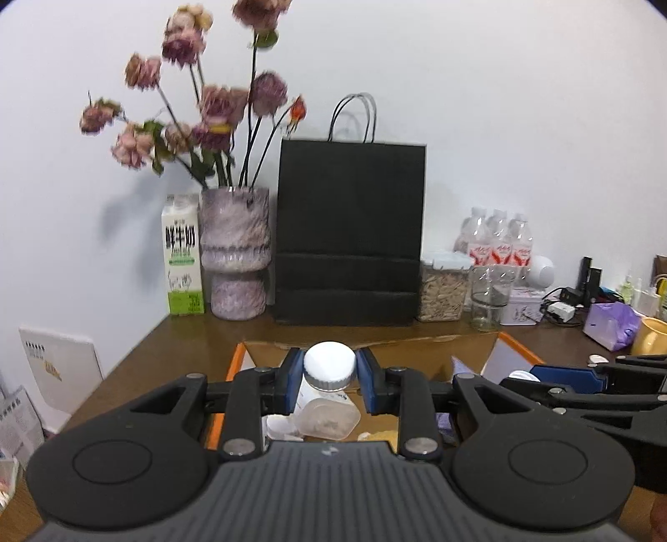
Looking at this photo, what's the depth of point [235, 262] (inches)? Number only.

21.0

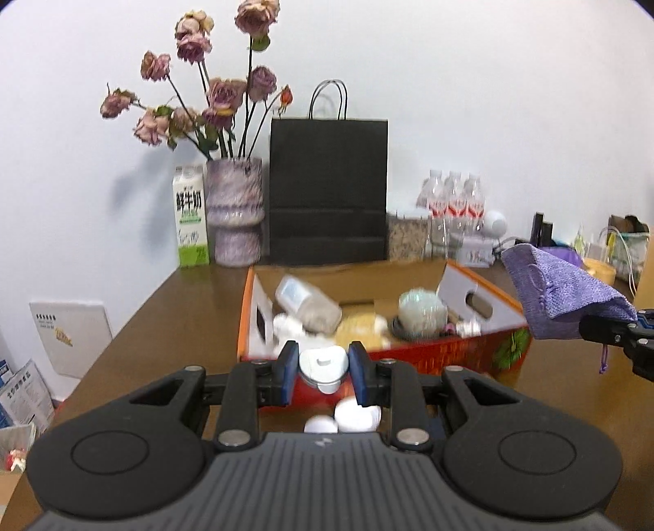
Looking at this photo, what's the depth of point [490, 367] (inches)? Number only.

12.0

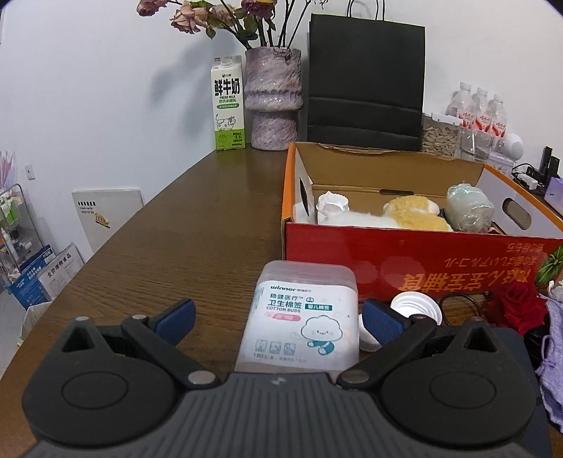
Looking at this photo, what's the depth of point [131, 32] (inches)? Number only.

21.4

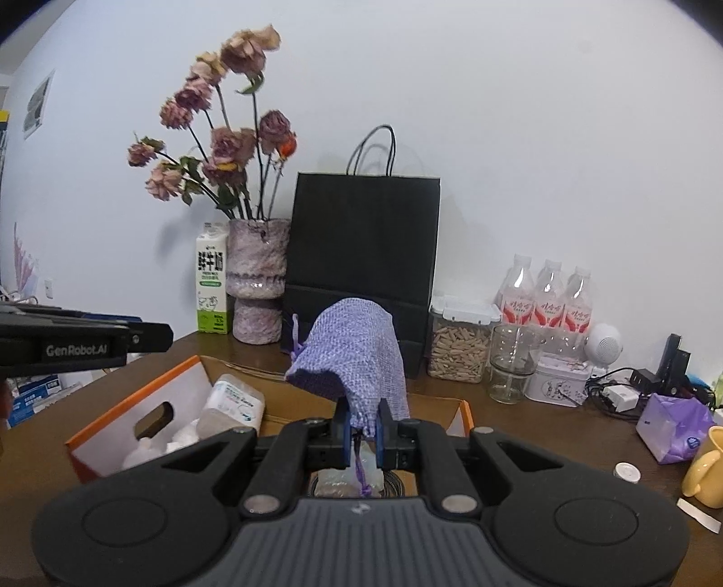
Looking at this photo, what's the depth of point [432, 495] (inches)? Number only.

2.4

